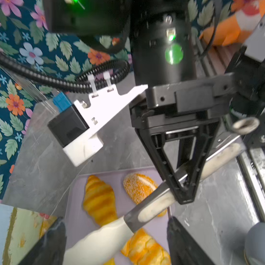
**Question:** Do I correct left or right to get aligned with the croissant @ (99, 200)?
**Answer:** left

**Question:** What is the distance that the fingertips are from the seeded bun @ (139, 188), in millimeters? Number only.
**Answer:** 265

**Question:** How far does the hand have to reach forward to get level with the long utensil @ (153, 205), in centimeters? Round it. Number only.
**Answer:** 5

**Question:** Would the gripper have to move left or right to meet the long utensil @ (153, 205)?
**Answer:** right

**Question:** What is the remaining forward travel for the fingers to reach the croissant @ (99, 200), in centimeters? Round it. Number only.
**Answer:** 21

